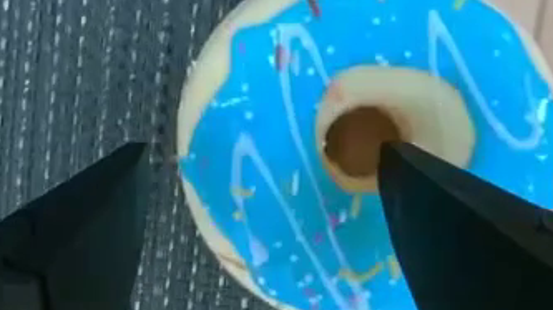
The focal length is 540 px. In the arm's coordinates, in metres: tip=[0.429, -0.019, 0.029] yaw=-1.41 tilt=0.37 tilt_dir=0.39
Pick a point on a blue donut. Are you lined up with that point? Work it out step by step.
Blue donut: at (303, 227)
Where the gripper would land: (269, 169)
Offset right in the picture ≈ 0.006 m
Offset up in the picture ≈ -0.011 m
Picture right, in the arm's axes = (cos(yaw), sin(yaw)) = (cos(-1.41), sin(-1.41)) = (0.160, -0.987)
Picture up, in the arm's axes = (-sin(yaw), cos(yaw)) = (0.987, 0.160)
Move = offset right × picture right + offset up × picture up = 0.006 × (0.160, -0.987) + (-0.011) × (0.987, 0.160) = (-0.010, -0.008) m
Goal = tip + move = (0.429, -0.019) + (-0.010, -0.008) = (0.419, -0.027) m
Length of the move = √((-0.010)² + (-0.008)²) = 0.013 m
Lined up (within 0.02 m)? 0.013 < 0.02, so yes
